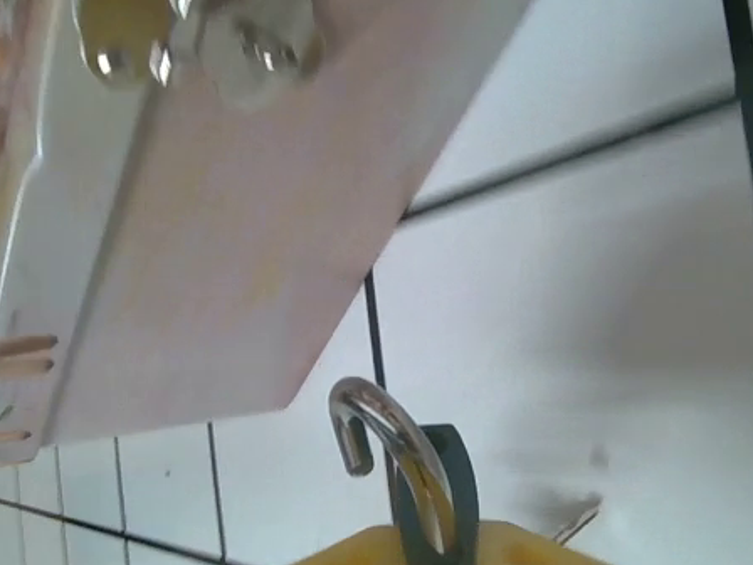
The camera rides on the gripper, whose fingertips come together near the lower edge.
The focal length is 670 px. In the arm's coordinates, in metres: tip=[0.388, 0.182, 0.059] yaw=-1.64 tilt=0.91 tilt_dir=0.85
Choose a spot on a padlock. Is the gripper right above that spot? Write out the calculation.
Padlock: pixel (442, 537)
Going straight down, the gripper lands at: (446, 559)
Gap right in the image ~ -0.001 m
Gap up in the image ~ 0.003 m
Image right, in the arm's axes = (cos(yaw), sin(yaw)) = (cos(-1.64), sin(-1.64)) = (-0.069, -0.998)
Image up, in the arm's axes = (-sin(yaw), cos(yaw)) = (0.998, -0.069)
Move = gap right * image right + gap up * image up = -0.001 * (-0.069, -0.998) + 0.003 * (0.998, -0.069) = (0.003, 0.001) m
Target = tip + move = (0.388, 0.182) + (0.003, 0.001) = (0.391, 0.183) m
Distance to move = sqrt(0.003**2 + 0.001**2) = 0.003 m
Lined up (within 0.02 m)? 0.003 < 0.02, so yes
